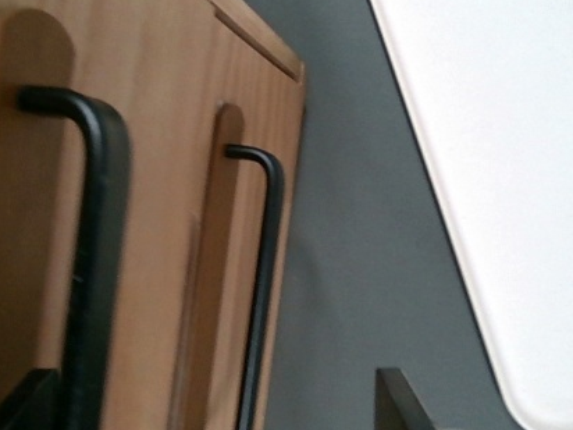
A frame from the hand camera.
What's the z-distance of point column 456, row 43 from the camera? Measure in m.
0.371 meters
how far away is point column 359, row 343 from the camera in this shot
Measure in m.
0.392 meters
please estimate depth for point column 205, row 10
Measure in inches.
9.5 inches
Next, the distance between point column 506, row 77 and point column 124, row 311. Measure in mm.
288 millimeters
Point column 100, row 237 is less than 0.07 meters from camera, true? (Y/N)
N
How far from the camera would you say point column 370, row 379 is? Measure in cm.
38.9 centimeters
